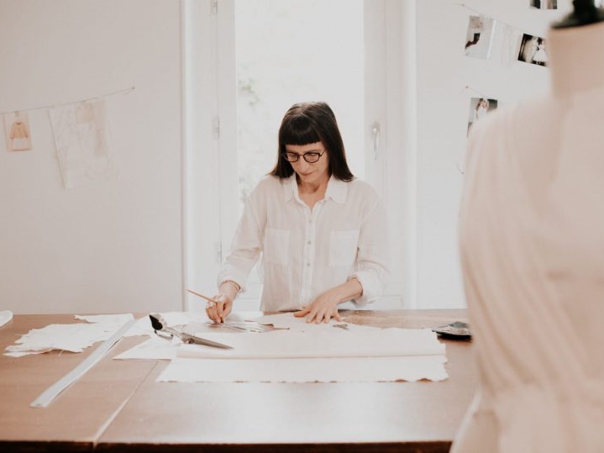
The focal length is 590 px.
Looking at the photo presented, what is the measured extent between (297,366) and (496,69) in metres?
2.20

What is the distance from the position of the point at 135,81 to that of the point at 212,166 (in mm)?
574

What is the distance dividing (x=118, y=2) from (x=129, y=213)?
1.06m

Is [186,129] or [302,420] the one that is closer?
[302,420]

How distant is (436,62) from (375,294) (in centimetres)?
144

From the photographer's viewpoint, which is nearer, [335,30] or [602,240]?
[602,240]

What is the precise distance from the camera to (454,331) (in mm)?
1593

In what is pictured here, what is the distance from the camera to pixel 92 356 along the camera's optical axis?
147 centimetres

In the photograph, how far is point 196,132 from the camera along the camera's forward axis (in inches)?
123

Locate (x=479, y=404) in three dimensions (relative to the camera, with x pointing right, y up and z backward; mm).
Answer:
(240, -241, -789)

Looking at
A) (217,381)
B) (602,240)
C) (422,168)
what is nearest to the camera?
(602,240)

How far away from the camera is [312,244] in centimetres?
226

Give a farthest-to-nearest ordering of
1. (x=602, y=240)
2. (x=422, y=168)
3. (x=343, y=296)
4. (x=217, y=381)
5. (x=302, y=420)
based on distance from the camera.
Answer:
(x=422, y=168) → (x=343, y=296) → (x=217, y=381) → (x=302, y=420) → (x=602, y=240)

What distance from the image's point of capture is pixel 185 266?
9.77 feet

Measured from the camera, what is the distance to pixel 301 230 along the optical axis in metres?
2.27

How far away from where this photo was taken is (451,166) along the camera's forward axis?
298 cm

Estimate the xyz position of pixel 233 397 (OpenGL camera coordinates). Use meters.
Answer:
(-0.14, -0.34, -1.18)

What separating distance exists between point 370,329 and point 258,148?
5.59ft

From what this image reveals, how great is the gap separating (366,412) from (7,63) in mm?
2754

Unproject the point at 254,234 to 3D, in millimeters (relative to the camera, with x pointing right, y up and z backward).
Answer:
(-187, -30, -2293)

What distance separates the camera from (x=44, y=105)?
2.99 metres

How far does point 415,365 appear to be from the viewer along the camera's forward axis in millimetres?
1358
